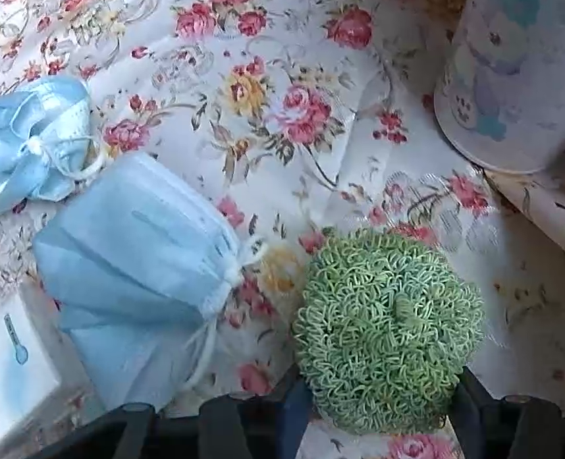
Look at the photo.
How far is the round green looped scrubber at x=390, y=338 from where the picture was taken? A rough figure will do. Spell it out.
Eleven centimetres

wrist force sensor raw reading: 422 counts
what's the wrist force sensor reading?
It reads 422 counts.

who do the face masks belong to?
Can't tell who owns the masks from a photo.

quick q: the flowered bedspread at x=252, y=22 under 10 centimetres from the cam? True or false?
False

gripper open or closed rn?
It's open, with the jaws spread apart.

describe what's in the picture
A wrist-cam view of a floral cloth with a round green loopy object near the black jaws, light blue face masks and part of a white box on the left, and a pastel patterned container at top right.

What distance separates the round green looped scrubber at x=390, y=338 from the spot at x=460, y=188? A rough figure will do. Spell it out.
Ten centimetres

